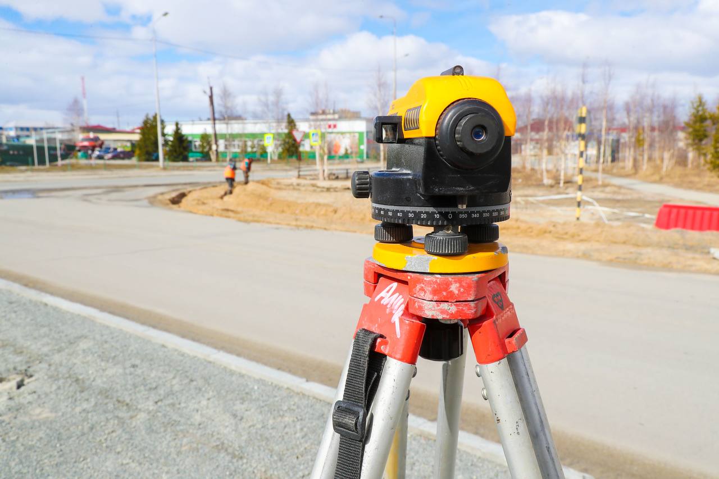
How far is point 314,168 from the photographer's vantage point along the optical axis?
154 feet

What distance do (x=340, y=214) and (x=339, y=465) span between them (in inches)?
521

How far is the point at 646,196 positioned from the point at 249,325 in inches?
781

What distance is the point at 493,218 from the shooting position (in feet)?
4.55

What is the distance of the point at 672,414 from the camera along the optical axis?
3518 mm

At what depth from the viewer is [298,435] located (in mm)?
3002

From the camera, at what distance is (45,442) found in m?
2.93

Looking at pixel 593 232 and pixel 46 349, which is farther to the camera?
pixel 593 232

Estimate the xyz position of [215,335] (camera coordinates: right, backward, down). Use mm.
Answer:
(-1352, -5094, 905)

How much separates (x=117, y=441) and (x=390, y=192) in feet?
7.91

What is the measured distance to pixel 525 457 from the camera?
134cm

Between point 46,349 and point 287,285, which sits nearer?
point 46,349

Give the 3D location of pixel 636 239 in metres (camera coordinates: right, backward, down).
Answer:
(5.04, -9.84, 0.00)

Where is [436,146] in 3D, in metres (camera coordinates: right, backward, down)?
(0.18, -1.30, -0.22)

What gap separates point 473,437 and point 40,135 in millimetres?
91332

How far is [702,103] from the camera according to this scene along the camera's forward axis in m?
33.4

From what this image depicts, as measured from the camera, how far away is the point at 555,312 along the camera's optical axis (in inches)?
222

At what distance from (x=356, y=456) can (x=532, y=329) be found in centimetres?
412

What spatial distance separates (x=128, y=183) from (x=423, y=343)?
27.6m

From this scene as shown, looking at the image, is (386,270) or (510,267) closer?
(386,270)

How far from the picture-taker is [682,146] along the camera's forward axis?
2069 inches

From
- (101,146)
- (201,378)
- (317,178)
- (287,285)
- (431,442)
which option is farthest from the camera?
(101,146)

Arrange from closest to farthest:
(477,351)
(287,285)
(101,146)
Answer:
(477,351) → (287,285) → (101,146)
